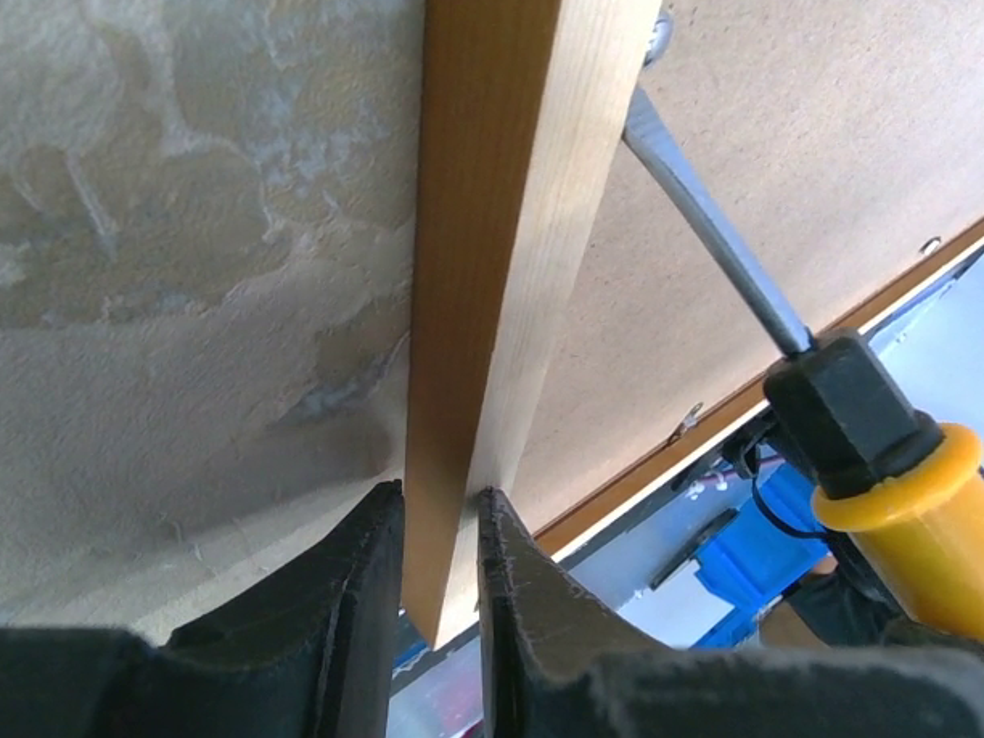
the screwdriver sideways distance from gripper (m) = right by 0.056
